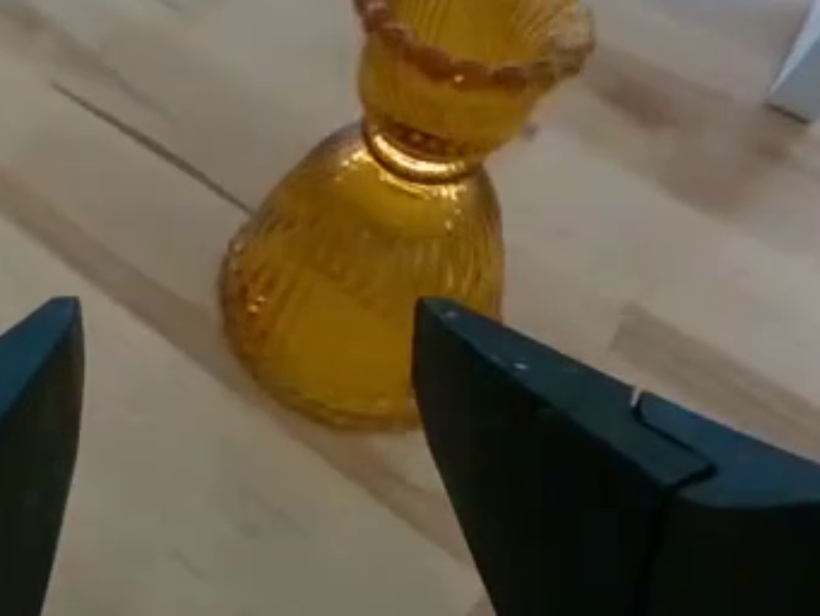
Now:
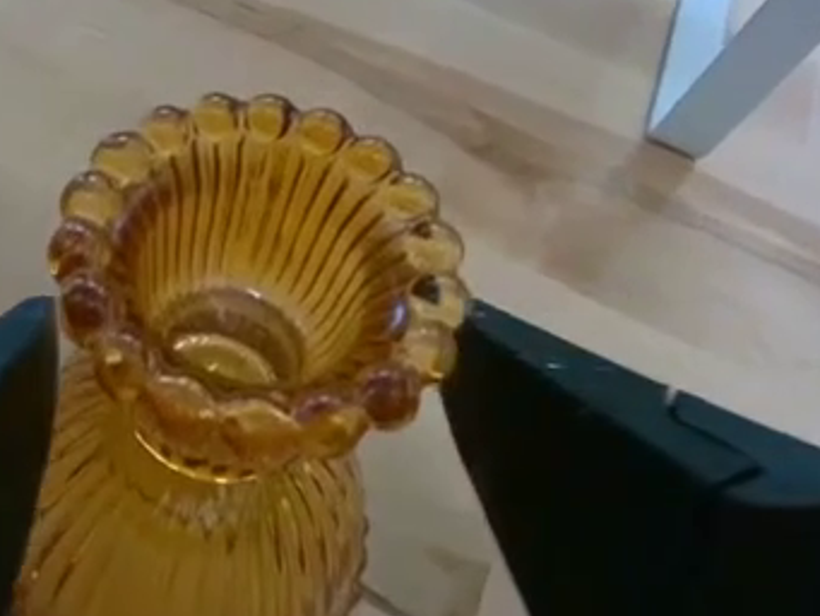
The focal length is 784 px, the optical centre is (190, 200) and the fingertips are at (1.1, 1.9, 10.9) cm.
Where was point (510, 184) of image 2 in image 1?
[638, 124]
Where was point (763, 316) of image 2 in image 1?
out of view
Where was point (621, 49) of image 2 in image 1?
[748, 37]
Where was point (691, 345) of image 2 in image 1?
[785, 253]
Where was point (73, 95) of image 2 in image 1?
[280, 26]
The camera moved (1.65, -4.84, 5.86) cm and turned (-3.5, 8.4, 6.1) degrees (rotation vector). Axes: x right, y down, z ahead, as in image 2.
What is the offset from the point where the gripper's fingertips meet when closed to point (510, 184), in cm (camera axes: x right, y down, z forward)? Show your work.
Match in image 1: (638, 124)
Lens distortion: small
With the camera's turn undone = (638, 124) rotated by (3.5, -8.4, -6.1) degrees = (488, 43)
Shift in y = 43 - 184 = -141 px
Pixels from centre = 43 - 200 = -157 px
Depth = (focal length * move down - pixels from centre * move ahead) / shift = (784 * (-4.84) - (-157) * 5.86) / (-141) = (-3794.56 - (-920.02)) / (-141) = -2874.54 / (-141) = 20.4 cm
Right of the camera = (x - centre x) * depth / focal length = (510 - 190) * 20.4 / 784 = 8.3 cm
Down from the camera = (y - centre y) * depth / focal length = (184 - 200) * 20.4 / 784 = -0.4 cm
Offset = (right, down, depth) - fingertips = (8.3, -0.4, 20.4) - (1.1, 1.9, 10.9) = (7.2, -2.3, 9.5) cm
Between the fingers? no
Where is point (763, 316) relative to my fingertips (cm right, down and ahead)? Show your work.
Match in image 1: out of view, so can't triangulate
Depth by eye ≈ 18.5 cm
Right of the camera ≈ 13.7 cm
Down from the camera ≈ 2.8 cm
Offset = (right, down, depth) - fingertips = (13.7, 2.8, 18.5) - (1.1, 1.9, 10.9) = (12.6, 0.9, 7.6) cm
Between the fingers? no
